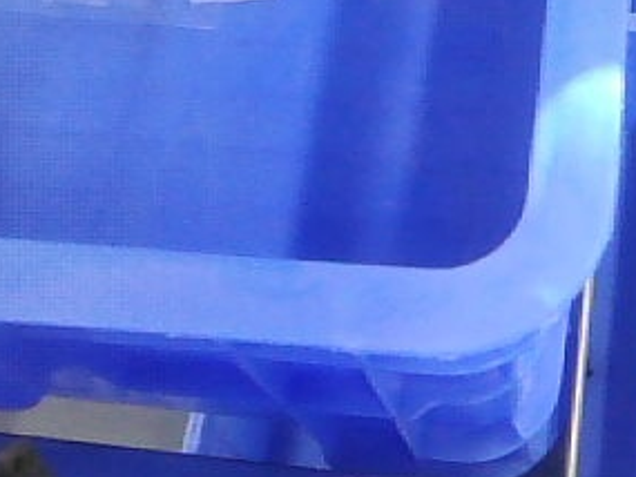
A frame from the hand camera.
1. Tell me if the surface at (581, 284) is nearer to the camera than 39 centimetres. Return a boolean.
true
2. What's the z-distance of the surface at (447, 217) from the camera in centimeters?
roughly 35.4 centimetres
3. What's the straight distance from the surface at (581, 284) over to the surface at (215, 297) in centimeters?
roughly 6.1 centimetres
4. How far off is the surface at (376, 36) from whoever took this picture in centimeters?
roughly 38.7 centimetres
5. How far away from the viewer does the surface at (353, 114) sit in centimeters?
roughly 37.7 centimetres
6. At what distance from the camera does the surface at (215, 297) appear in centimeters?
roughly 18.5 centimetres
